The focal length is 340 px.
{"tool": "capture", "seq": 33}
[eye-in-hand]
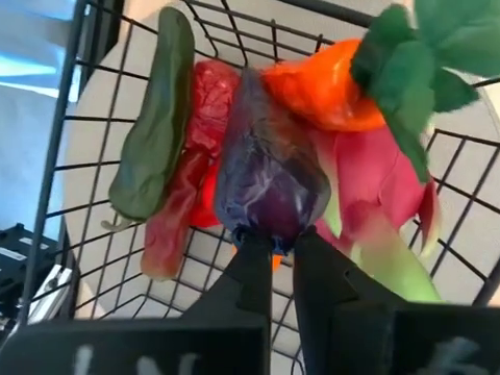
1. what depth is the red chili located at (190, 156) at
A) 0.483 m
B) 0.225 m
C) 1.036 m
B
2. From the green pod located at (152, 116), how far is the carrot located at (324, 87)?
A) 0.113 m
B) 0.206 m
A
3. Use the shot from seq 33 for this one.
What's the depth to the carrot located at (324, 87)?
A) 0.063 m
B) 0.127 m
B
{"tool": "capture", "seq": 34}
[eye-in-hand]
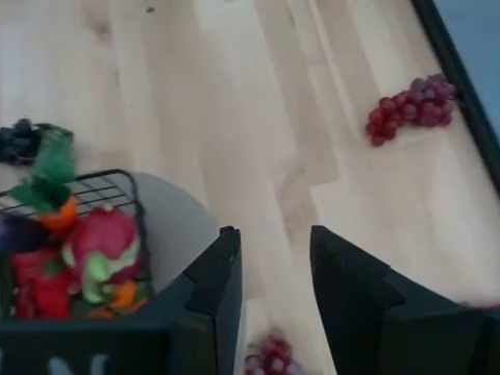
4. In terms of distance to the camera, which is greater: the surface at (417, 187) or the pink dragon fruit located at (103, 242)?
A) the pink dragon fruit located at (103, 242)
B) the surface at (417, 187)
B
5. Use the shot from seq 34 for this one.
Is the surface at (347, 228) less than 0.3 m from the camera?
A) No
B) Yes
A
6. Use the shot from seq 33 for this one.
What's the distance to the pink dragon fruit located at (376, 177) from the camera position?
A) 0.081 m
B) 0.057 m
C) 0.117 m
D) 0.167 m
D
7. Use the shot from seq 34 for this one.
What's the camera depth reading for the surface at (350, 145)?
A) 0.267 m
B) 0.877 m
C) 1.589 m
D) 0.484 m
D
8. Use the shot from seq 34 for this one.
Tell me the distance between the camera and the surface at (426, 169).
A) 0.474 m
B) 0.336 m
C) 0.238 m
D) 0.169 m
A
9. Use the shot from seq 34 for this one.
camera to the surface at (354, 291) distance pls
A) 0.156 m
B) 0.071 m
B
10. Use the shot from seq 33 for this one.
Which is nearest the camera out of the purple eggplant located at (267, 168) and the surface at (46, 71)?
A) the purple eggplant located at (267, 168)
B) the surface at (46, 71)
A
